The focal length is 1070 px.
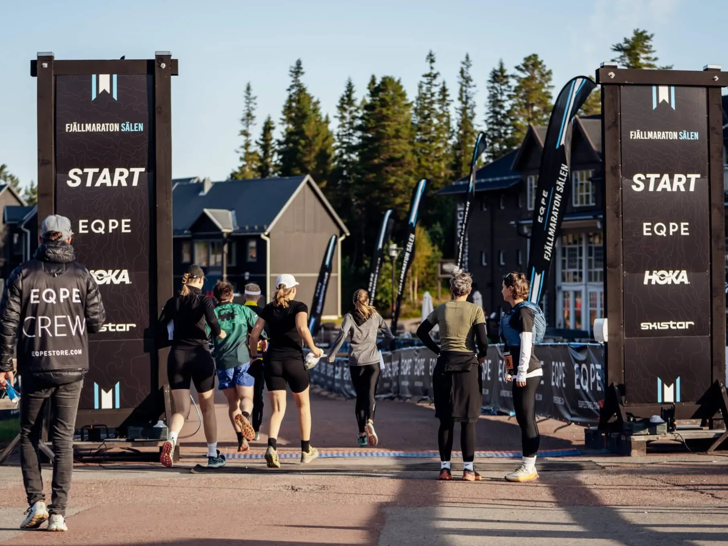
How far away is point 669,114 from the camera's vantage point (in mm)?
11802

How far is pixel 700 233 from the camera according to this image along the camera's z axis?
1187cm

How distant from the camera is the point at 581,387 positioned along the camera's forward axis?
553 inches

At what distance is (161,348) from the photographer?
10838 millimetres

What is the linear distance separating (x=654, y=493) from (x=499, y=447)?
13.4 ft

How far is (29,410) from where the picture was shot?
7215 millimetres

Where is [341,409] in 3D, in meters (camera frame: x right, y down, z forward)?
(-0.42, 2.48, 19.37)

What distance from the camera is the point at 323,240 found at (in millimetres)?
72850

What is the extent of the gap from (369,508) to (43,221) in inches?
127

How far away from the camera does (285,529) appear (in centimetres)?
715

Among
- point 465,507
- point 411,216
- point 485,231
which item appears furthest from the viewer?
point 485,231

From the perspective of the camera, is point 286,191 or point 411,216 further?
point 286,191

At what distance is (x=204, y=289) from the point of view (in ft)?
150

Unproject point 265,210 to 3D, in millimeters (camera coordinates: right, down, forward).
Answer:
(-6398, -4049, 69312)

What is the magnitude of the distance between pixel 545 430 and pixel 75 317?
8.95m

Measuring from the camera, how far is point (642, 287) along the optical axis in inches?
461

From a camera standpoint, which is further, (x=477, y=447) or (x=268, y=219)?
(x=268, y=219)

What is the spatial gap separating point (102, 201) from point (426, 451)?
14.6ft

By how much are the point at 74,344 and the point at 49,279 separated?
0.47 m

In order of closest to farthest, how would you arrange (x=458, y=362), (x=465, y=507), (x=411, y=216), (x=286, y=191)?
(x=465, y=507)
(x=458, y=362)
(x=411, y=216)
(x=286, y=191)

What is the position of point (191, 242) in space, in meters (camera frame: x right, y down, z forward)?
(-11.50, -2.05, 71.13)

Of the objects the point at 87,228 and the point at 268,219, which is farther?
the point at 268,219

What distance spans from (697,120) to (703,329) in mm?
2311
